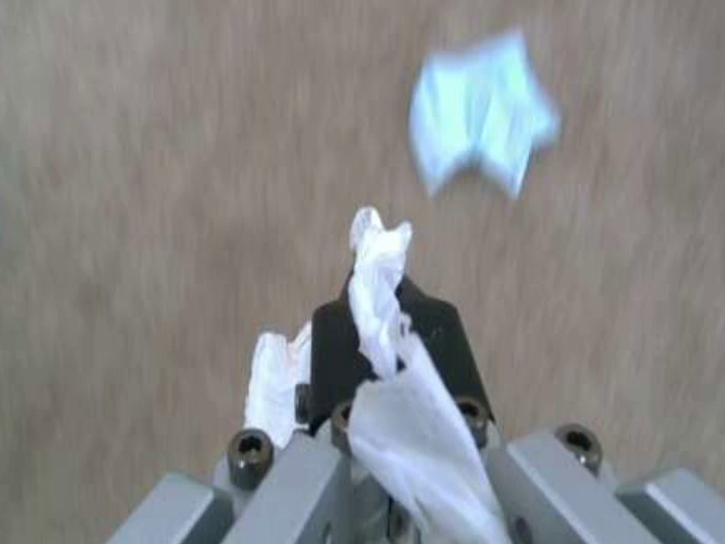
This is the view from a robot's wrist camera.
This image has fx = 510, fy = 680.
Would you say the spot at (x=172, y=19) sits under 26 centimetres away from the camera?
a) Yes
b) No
b
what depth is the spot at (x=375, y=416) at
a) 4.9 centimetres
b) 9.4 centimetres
b
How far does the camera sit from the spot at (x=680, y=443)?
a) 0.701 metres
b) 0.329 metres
b
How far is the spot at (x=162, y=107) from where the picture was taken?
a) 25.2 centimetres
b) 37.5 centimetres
b
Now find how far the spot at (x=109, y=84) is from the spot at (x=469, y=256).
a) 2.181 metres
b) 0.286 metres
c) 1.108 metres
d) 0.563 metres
b
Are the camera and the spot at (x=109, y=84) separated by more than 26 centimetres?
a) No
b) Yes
b
